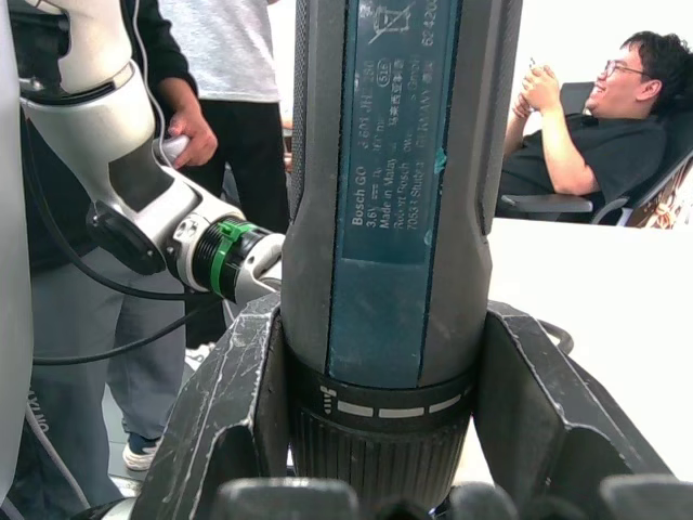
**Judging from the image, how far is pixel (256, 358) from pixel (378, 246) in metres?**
My estimate is 0.026 metres.

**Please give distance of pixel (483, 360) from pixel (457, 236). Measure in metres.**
Around 0.028 metres, point to point.

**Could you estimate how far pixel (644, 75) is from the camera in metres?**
1.094 metres, roughly.

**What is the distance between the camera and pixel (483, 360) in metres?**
0.079 metres, roughly.

